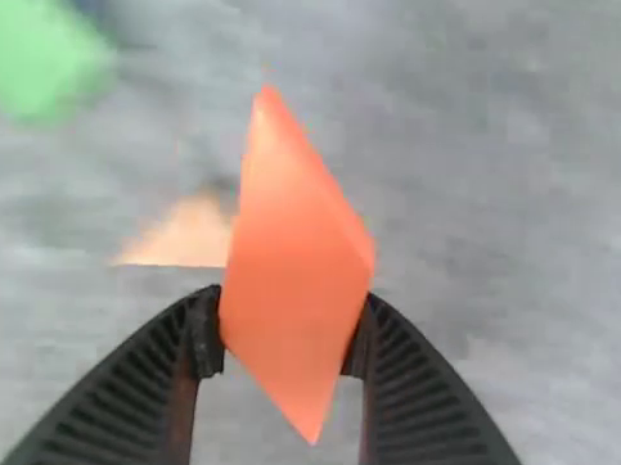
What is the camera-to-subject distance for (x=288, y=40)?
0.173 m

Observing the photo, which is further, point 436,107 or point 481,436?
point 436,107

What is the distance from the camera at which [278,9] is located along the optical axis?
0.170 m

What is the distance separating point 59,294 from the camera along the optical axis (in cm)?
18.5

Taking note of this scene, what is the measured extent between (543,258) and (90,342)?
0.513 ft

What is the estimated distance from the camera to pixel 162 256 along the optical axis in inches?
7.31

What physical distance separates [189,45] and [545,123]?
0.116 meters

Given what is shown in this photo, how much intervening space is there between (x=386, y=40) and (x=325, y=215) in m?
0.087

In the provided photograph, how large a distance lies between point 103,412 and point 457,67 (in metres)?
0.145

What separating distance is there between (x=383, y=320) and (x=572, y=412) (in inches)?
5.60

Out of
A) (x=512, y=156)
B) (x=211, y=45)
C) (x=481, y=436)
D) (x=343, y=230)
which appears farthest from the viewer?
(x=512, y=156)

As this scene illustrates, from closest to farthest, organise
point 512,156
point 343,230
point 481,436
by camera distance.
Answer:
point 481,436 → point 343,230 → point 512,156

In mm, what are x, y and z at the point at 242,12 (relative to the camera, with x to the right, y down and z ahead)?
(-20, -65, 169)

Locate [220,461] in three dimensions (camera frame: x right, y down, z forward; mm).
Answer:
(-32, 82, 209)

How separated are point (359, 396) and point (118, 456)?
0.452 feet

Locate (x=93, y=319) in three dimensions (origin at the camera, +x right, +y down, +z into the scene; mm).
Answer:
(-71, 28, 188)

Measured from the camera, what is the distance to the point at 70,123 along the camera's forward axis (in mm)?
171

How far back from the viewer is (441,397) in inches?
3.79

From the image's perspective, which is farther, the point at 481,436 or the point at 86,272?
the point at 86,272

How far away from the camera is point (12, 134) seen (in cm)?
17.0

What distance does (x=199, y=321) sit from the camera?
0.116m

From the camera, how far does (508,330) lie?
211 mm
